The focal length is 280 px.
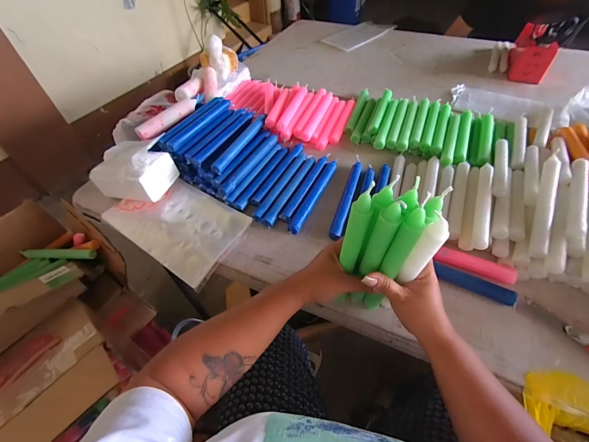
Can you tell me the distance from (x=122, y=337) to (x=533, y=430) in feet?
2.81

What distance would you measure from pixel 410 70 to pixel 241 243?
843mm

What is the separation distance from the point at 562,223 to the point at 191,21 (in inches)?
98.62

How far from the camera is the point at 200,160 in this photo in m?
0.57

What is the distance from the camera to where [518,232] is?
1.507 ft

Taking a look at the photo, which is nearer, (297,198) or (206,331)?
(206,331)

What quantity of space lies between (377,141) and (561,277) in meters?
0.39

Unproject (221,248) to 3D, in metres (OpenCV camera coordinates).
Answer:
(-0.127, 0.047, 0.496)

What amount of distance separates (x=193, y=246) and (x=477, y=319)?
458mm

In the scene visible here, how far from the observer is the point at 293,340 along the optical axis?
61.7cm

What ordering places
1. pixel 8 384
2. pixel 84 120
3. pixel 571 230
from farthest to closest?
1. pixel 84 120
2. pixel 8 384
3. pixel 571 230

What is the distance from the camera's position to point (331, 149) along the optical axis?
659 millimetres

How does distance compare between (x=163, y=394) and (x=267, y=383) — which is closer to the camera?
(x=163, y=394)

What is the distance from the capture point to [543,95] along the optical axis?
800 mm

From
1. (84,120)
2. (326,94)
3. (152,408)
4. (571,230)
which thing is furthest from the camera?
(84,120)

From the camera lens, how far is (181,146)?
583 millimetres

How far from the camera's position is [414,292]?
1.096 feet

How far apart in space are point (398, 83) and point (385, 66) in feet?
0.36

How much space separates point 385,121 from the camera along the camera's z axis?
67.0 centimetres

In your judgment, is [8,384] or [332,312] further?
[8,384]

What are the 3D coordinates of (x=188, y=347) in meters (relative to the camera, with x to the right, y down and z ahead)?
(-0.124, 0.149, 0.334)

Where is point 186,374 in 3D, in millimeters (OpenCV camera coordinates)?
(-120, 171, 318)

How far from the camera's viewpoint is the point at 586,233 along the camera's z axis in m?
0.43
